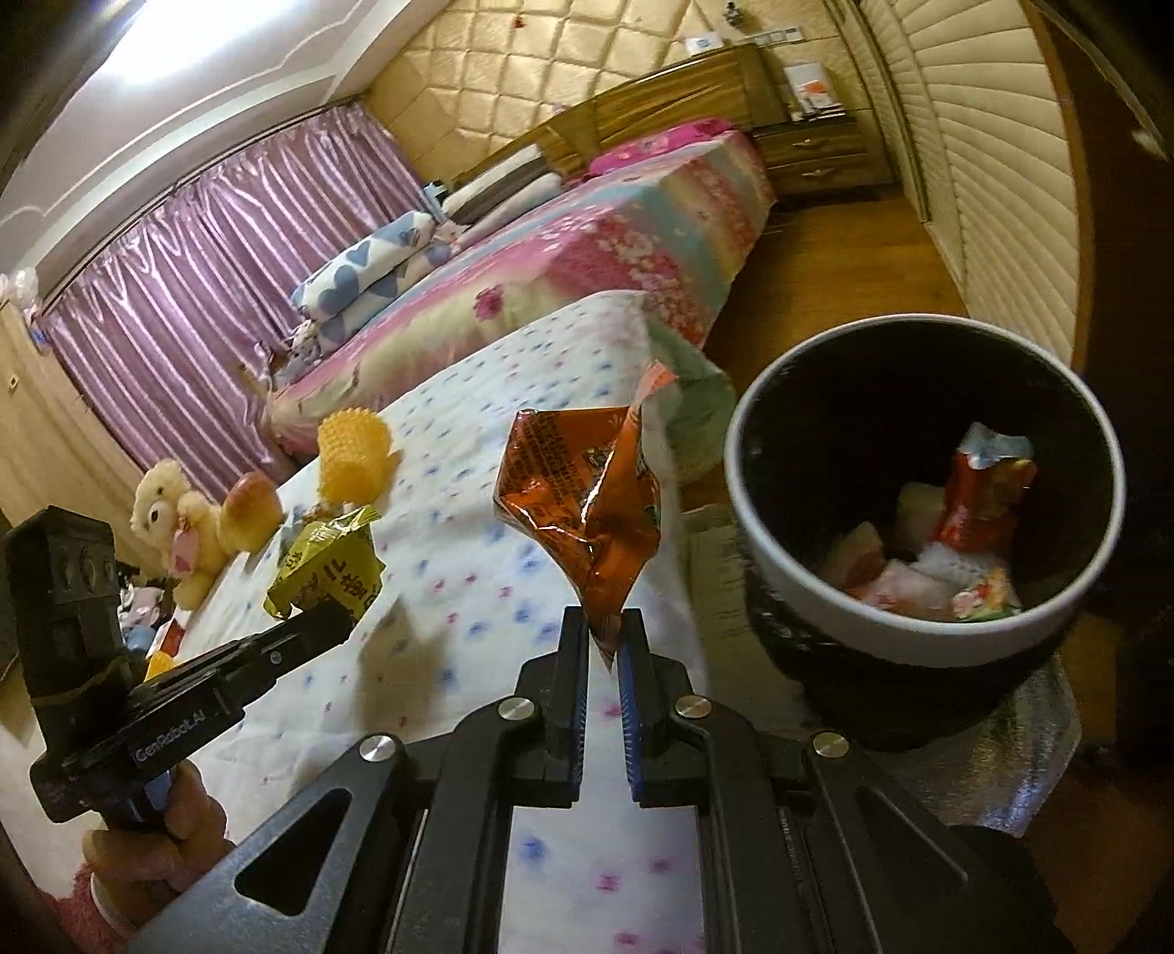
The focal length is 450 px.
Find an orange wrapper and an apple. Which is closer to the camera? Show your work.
Orange wrapper: at (580, 499), depth ≈ 11.2 cm
Apple: at (253, 510), depth ≈ 37.3 cm
Compare the depths: 11.2 < 37.3
Closer to the camera: orange wrapper
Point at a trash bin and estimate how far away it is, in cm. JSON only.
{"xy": [763, 470], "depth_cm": 19.4}
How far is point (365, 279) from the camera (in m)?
1.358
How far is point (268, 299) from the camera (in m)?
1.740
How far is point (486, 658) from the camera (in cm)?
15.6
